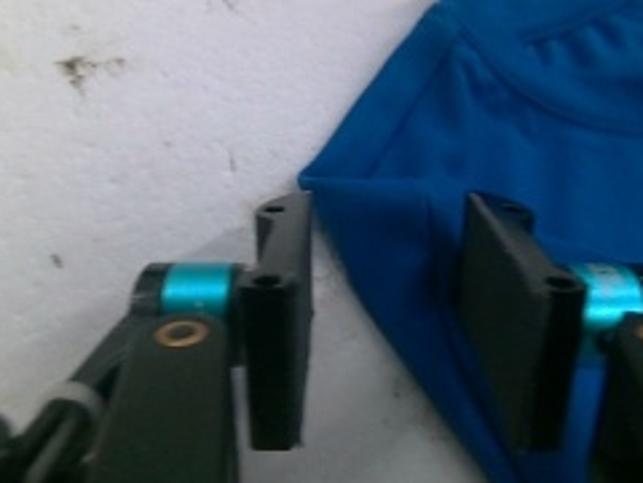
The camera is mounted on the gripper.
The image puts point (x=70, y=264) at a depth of 10.5 cm.
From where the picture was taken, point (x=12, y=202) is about 10.7 cm away.
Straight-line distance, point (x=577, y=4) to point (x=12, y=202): 16.2 cm.
